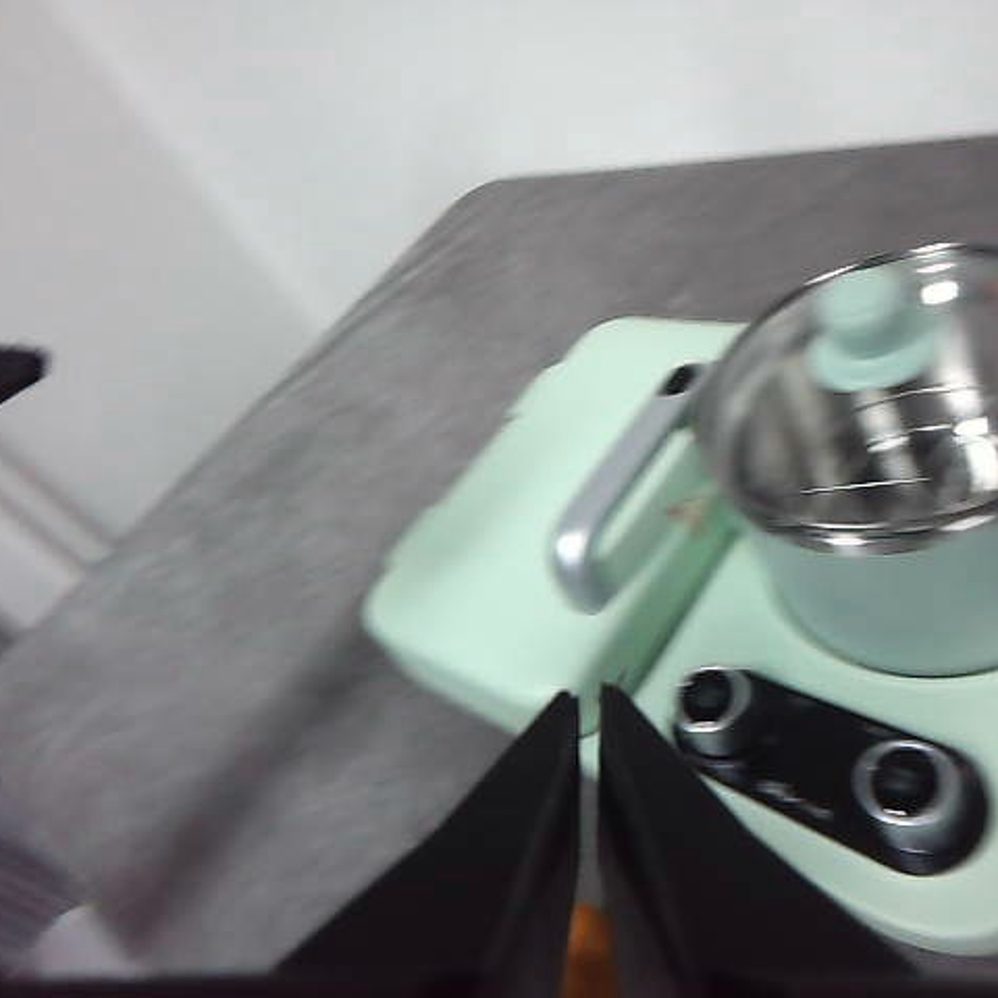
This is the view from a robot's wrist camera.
Q1. To put the lid at (926, 385) at the knob at (907, 780), which way in the frame must it move? Answer with up or down.
A1. down

Q2. With the gripper not moving, is it right or left that the knob at (907, 780) must go in the image to align with it?
A2. left

Q3. quick check: gripper to the left of the lid at (926, 385)? (yes/no)
A3. yes

